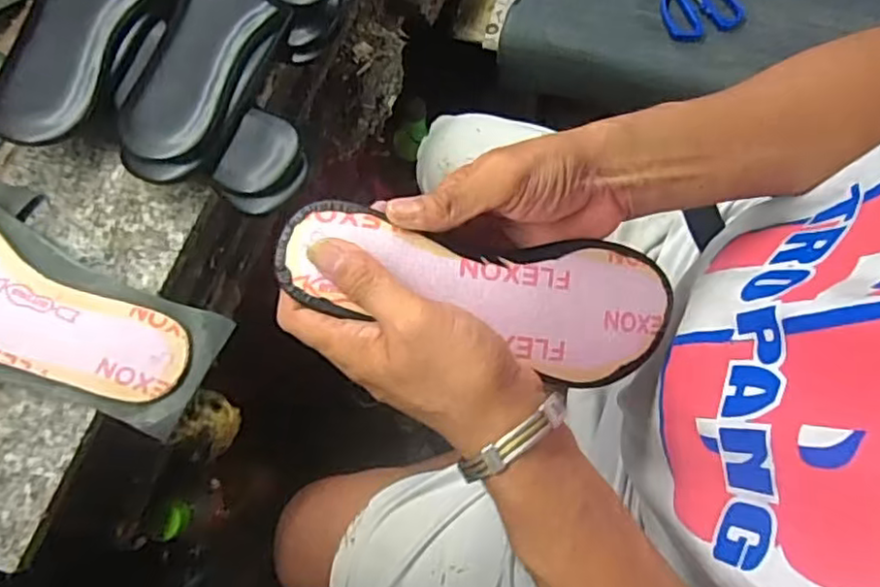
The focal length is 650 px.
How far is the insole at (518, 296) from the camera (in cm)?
37.5
